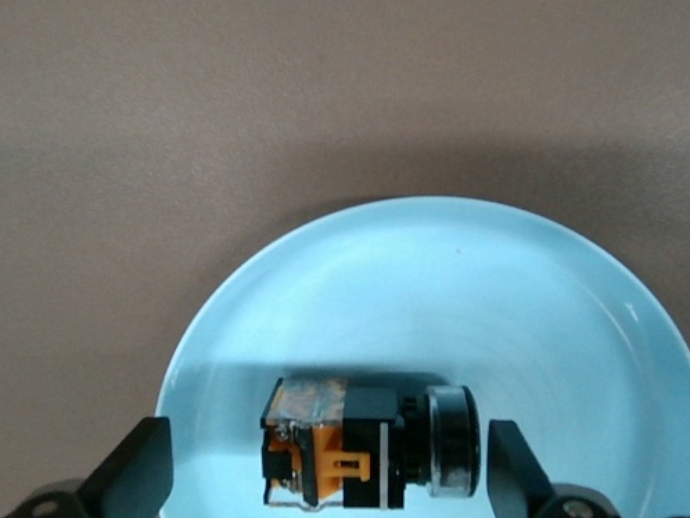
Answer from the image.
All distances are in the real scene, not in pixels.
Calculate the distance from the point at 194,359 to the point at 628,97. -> 16.8 cm
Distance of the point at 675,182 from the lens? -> 17.5 cm
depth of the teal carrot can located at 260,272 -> I can't answer that: there isn't a teal carrot can in the photo.
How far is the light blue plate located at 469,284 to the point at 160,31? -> 13.2 cm
